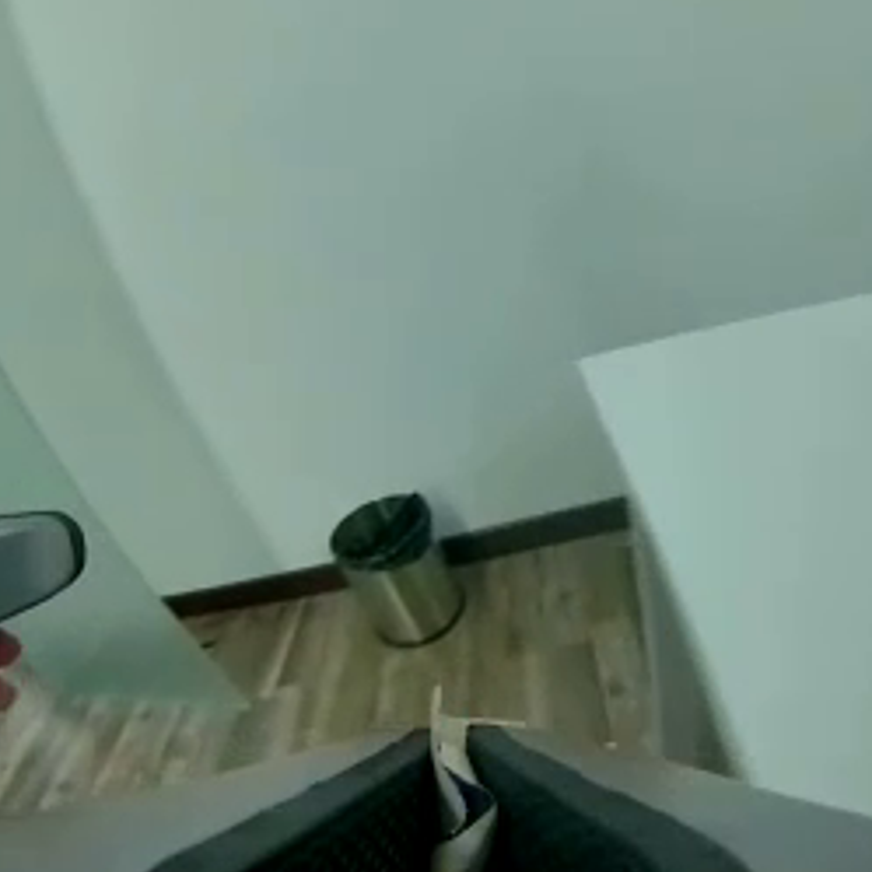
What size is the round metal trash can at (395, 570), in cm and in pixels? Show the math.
Physical span ≈ 36.7 cm
Edge pixels: (369, 502), (424, 642)
Apparent span = sqrt((424 - 369)^2 + (642 - 502)^2) = 150 px
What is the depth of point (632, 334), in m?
1.113
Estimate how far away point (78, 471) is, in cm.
135.4
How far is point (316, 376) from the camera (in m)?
1.191
